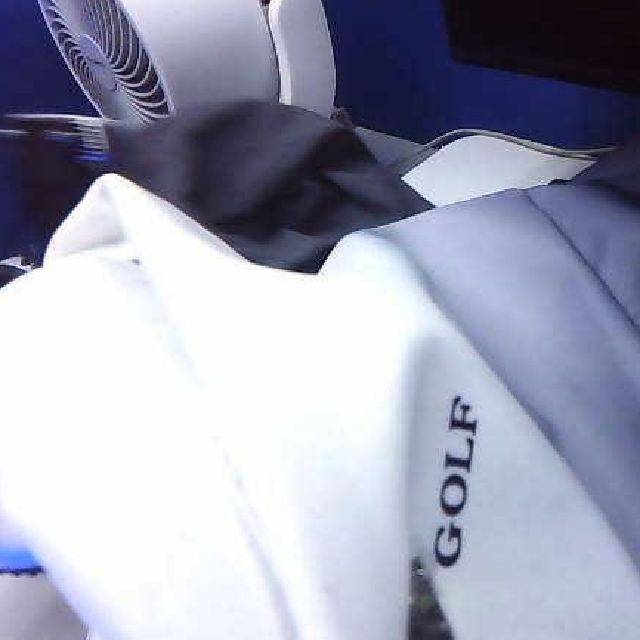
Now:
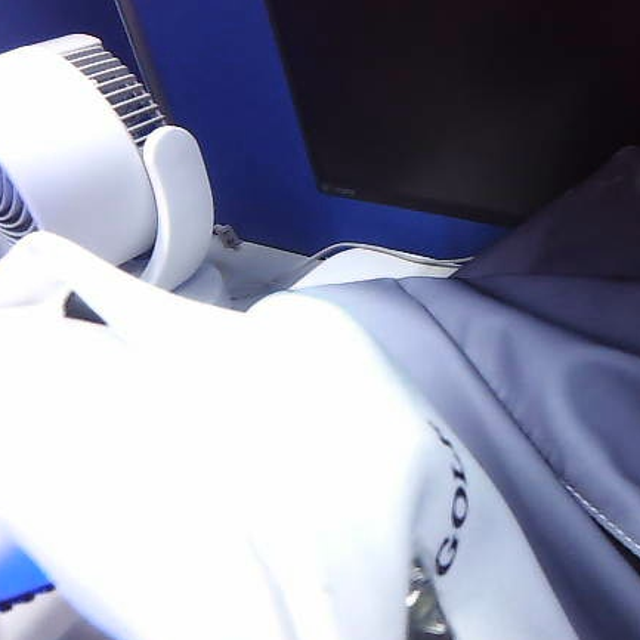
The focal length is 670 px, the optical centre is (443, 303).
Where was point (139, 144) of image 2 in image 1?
[264, 2]
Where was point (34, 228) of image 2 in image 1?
[159, 88]
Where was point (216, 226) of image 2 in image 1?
[332, 107]
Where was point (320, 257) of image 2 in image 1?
[435, 145]
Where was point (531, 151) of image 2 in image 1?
out of view
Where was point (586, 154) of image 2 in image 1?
out of view
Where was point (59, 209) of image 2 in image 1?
[184, 70]
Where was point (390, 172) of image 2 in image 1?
[538, 37]
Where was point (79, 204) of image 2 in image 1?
[202, 65]
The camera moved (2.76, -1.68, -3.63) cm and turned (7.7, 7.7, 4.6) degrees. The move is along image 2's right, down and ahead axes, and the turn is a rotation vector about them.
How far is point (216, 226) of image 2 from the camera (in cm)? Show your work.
In image 1: (332, 107)
Lens distortion: small
Without the rotation = (332, 107) rotated by (-7.7, -7.7, -4.6) degrees = (229, 210)
Disparity in y = 210 - 226 = -16 px
Pixels from centre = 210 - 303 = -93 px
Depth = (focal length × move down - pixels from centre × move ahead) / disparity = (670 × (-1.68) - (-93) × (-3.63)) / (-16) = (-1125.6 - 337.59) / (-16) = -1463.19 / (-16) = 91.4 cm
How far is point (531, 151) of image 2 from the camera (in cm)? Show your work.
In image 1: out of view, so can't triangulate
Depth by eye ≈ 41.0 cm
